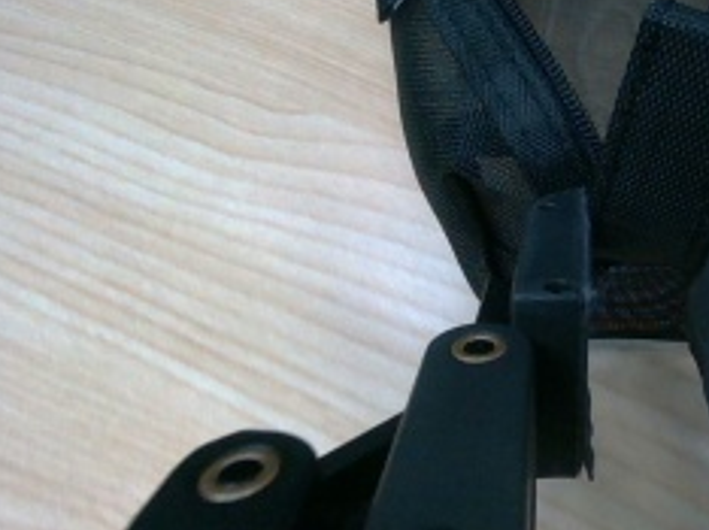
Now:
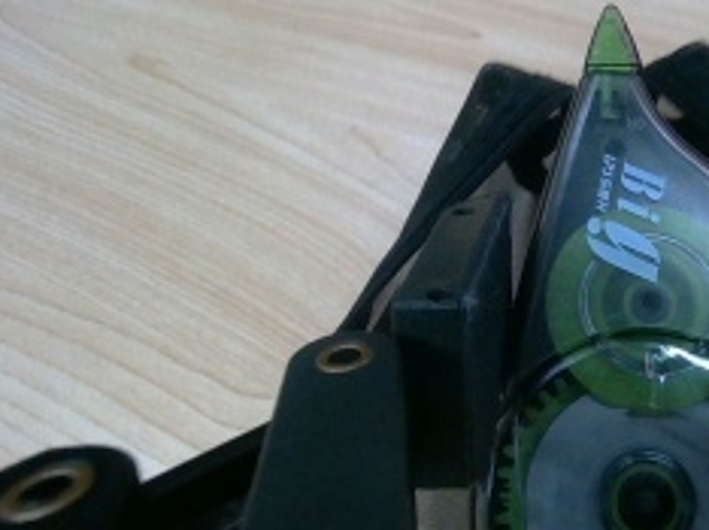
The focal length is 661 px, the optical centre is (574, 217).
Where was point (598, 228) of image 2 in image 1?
out of view
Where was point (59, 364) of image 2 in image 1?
[82, 92]
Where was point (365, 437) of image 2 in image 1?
on the gripper
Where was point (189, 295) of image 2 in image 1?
[227, 41]
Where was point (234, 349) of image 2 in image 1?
[273, 79]
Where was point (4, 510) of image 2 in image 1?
on the gripper
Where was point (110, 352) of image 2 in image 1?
[139, 82]
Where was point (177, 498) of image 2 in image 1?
on the gripper
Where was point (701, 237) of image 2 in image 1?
moved
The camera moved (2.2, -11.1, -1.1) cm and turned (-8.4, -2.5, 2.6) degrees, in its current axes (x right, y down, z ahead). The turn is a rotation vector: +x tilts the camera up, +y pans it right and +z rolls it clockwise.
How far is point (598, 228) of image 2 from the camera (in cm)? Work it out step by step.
Match in image 1: out of view, so can't triangulate
Estimated depth ≈ 9.4 cm
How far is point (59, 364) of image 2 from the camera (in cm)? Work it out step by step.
Match in image 1: (82, 92)
Lens distortion: small
Without the rotation = (82, 92) rotated by (8.4, 2.5, -2.6) degrees = (101, 16)
Disparity in y = 16 − 364 = -348 px
Pixels from centre = 16 − 217 = -201 px
Depth = (focal length × move down − pixels from centre × move ahead) / disparity = (661 × (-11.1) − (-201) × (-1.1)) / (-348) = (-7337.1 − 221.1) / (-348) = -7558.2 / (-348) = 21.7 cm
